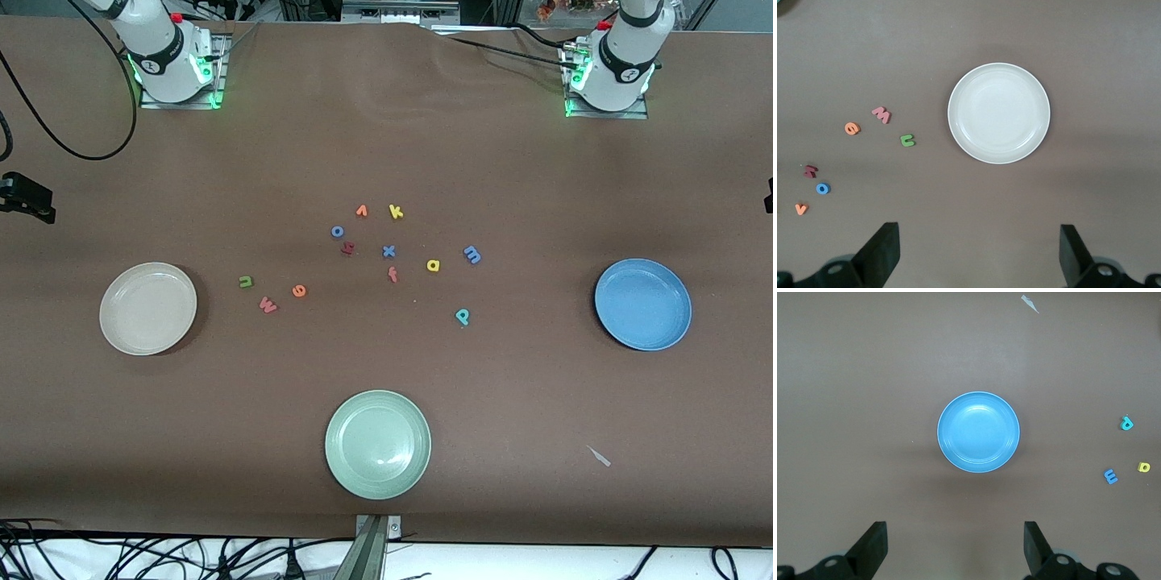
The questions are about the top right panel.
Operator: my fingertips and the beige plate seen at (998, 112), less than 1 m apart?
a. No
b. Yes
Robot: b
